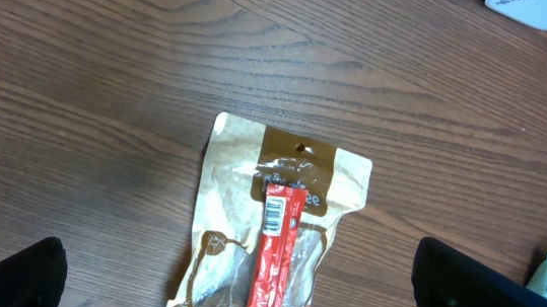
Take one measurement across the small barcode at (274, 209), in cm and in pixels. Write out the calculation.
Real size ≈ 3.3 cm
Opposite edges: (271, 235), (276, 196)
Size in the image = √((276 - 271)² + (235 - 196)²) = 39 px
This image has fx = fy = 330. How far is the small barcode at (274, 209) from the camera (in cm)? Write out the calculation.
Distance = focal length · real size / size in the image = 330 · 3.3 / 39 = 27.9 cm
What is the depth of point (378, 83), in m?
0.300
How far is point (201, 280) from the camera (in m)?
0.282
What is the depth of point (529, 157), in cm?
34.2
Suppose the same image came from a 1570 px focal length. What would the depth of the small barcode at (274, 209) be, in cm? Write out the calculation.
Distance = focal length · real size / size in the image = 1570 · 3.3 / 39 = 132.8 cm
